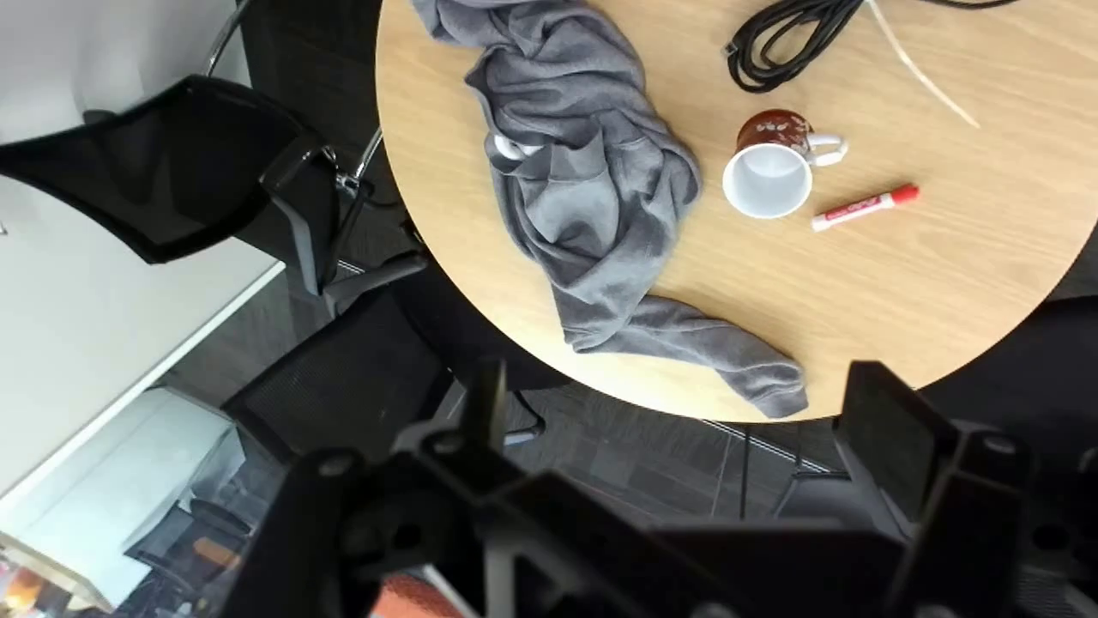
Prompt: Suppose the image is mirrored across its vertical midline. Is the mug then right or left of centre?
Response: left

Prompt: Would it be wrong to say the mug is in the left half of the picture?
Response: yes

